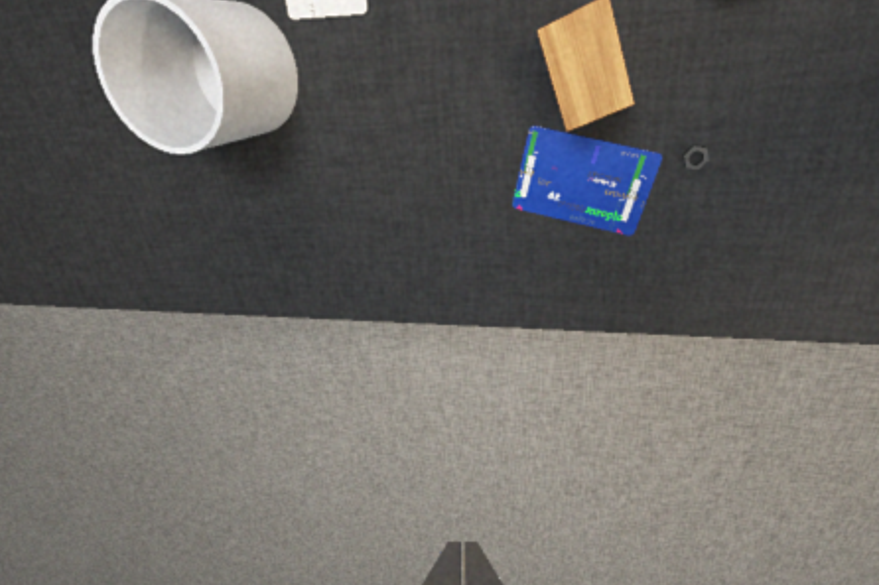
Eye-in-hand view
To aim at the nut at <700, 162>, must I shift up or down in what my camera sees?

Up from the camera's view.

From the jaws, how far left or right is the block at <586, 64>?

Estimate: 0.064 meters to the right.

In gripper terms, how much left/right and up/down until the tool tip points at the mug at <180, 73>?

Approximately 0.192 meters to the left and 0.156 meters up.

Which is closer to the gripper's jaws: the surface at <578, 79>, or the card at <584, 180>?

closer: the surface at <578, 79>

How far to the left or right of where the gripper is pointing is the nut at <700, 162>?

That's 0.147 meters to the right.

